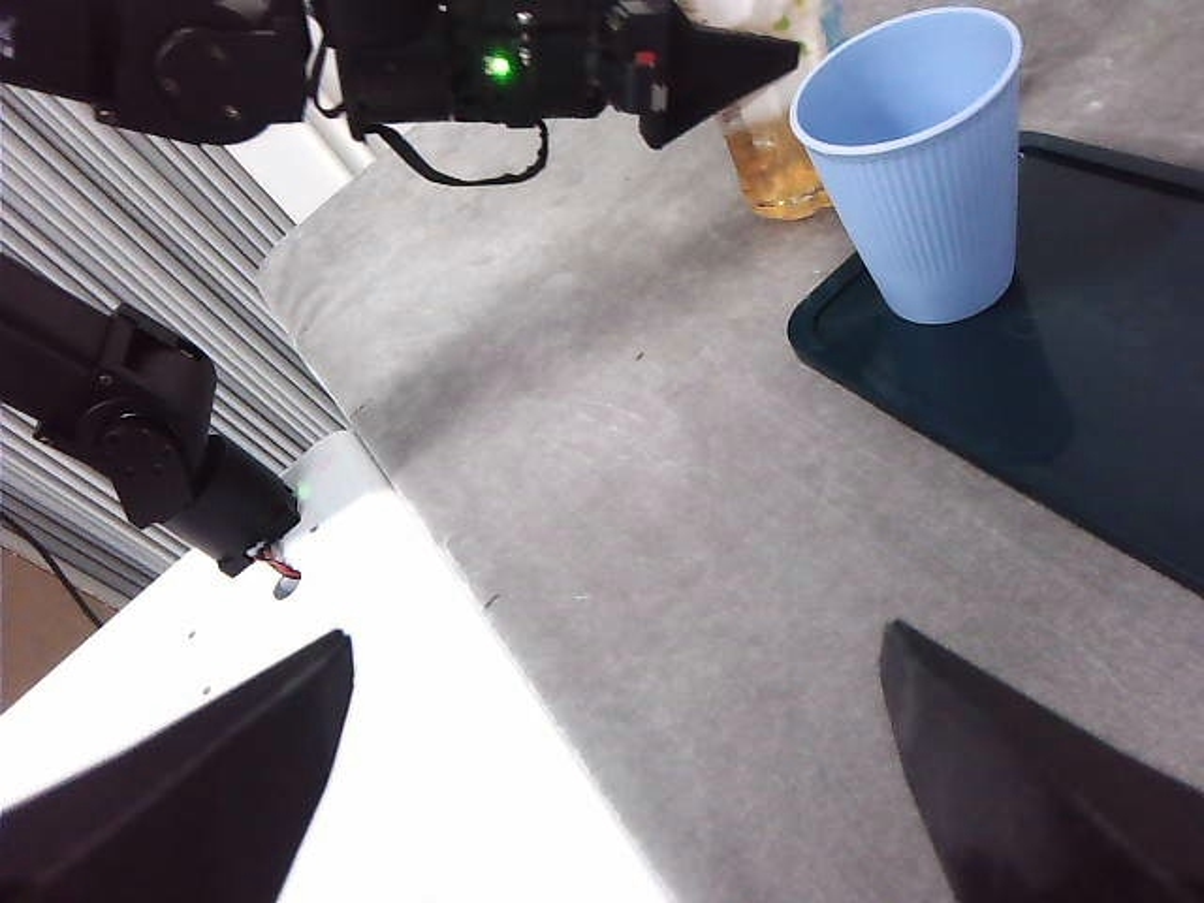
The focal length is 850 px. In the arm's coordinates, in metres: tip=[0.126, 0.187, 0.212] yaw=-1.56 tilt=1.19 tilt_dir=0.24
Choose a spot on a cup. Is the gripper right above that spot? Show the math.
Cup: at (905, 93)
Going straight down, the gripper lands: below the image
Error right in the image: about 0.081 m
Error up in the image: about 0.287 m
Image right, in the arm's axes = (cos(yaw), sin(yaw)) = (cos(-1.56), sin(-1.56)) = (0.011, -1.000)
Image up, in the arm's axes = (-sin(yaw), cos(yaw)) = (1.000, 0.011)
Move = error right * image right + error up * image up = 0.081 * (0.011, -1.000) + 0.287 * (1.000, 0.011) = (0.288, -0.078) m
Goal = tip + move = (0.126, 0.187) + (0.288, -0.078) = (0.414, 0.109) m
Distance to move = sqrt(0.288^2 + (-0.078)^2) = 0.298 m
Lined up (within 0.02 m)? 0.298 >= 0.02, so no
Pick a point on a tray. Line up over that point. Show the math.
Tray: at (1067, 390)
Going straight down, the gripper lands: below the image
Error right in the image: about 0.097 m
Error up in the image: about 0.182 m
Image right, in the arm's axes = (cos(yaw), sin(yaw)) = (cos(-1.56), sin(-1.56)) = (0.011, -1.000)
Image up, in the arm's axes = (-sin(yaw), cos(yaw)) = (1.000, 0.011)
Move = error right * image right + error up * image up = 0.097 * (0.011, -1.000) + 0.182 * (1.000, 0.011) = (0.183, -0.095) m
Goal = tip + move = (0.126, 0.187) + (0.183, -0.095) = (0.309, 0.092) m
Distance to move = sqrt(0.183^2 + (-0.095)^2) = 0.206 m
Already lined up (within 0.02 m)? 0.206 >= 0.02, so no
